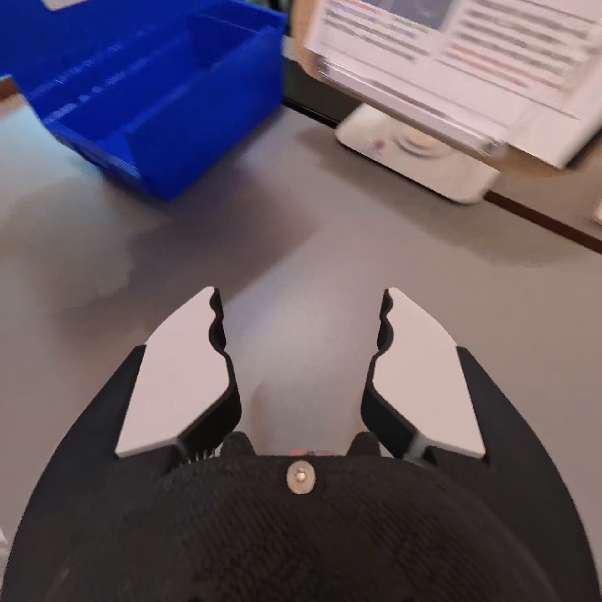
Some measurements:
Judging by eye, the point at (537, 93) is 20 cm from the camera.
The scene depth at the point at (151, 450) is 6 cm.
Relative to the camera, the point at (297, 35) sits at a depth of 30 cm.
The distance between the lens and the point at (285, 63) is 48 cm.
